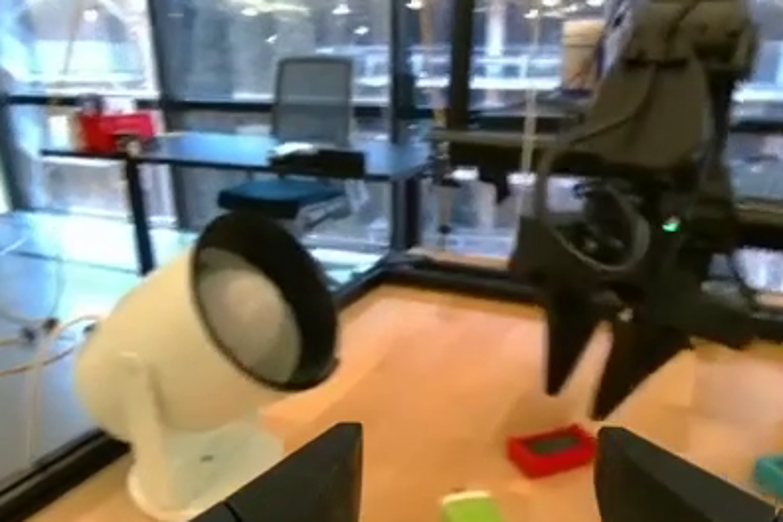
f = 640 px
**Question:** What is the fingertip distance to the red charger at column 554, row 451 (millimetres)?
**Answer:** 368 millimeters

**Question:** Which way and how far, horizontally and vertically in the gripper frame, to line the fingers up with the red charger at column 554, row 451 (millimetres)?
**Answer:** 88 millimeters right, 177 millimeters down

